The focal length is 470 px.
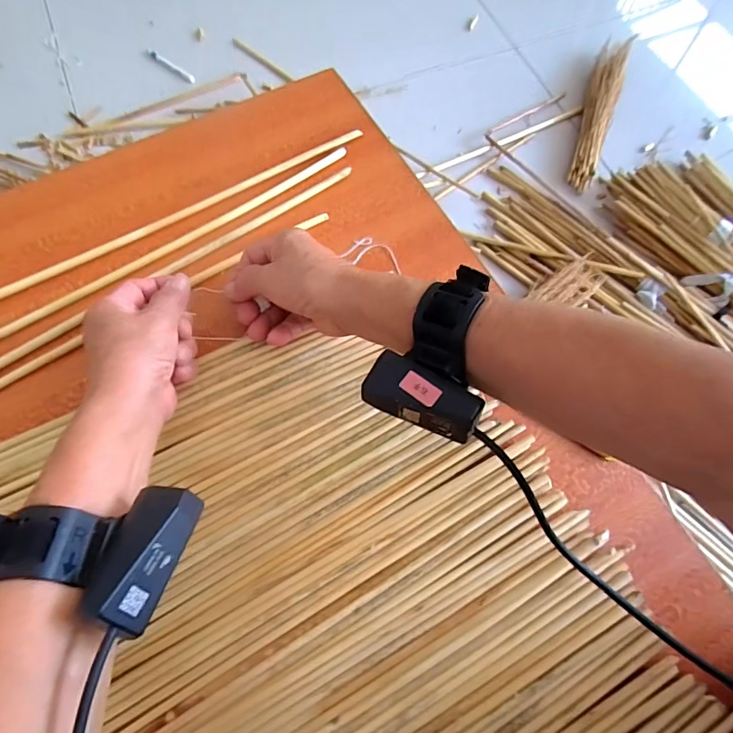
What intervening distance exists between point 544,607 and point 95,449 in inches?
12.55

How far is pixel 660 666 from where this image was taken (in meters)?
0.324

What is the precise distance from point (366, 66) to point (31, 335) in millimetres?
745

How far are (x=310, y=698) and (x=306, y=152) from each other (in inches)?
18.84

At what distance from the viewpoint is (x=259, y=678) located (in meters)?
0.319

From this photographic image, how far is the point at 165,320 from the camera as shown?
0.342 meters

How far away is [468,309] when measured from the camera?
0.275 m

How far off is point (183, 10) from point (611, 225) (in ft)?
2.922

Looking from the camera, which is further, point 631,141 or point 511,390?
point 631,141

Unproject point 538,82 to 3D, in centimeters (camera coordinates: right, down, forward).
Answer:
(31.3, -51.7, 85.4)

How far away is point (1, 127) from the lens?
31.81 inches

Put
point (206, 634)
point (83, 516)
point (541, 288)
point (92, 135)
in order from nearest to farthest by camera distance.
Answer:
point (83, 516) < point (206, 634) < point (541, 288) < point (92, 135)

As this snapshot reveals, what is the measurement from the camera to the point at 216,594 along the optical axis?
33.6 cm

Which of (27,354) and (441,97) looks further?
(441,97)

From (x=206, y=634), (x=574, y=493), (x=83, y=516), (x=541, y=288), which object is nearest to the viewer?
(x=83, y=516)

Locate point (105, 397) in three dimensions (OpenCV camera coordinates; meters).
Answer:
(-0.160, 0.019, 0.289)

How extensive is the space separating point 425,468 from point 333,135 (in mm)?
362

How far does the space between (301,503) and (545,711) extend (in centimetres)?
21.7

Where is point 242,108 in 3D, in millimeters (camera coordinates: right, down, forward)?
(-135, -281, 510)

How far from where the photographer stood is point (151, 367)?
0.315 m

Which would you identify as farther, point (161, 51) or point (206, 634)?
point (161, 51)

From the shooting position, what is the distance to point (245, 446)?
374 mm

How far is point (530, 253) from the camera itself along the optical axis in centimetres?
72.8
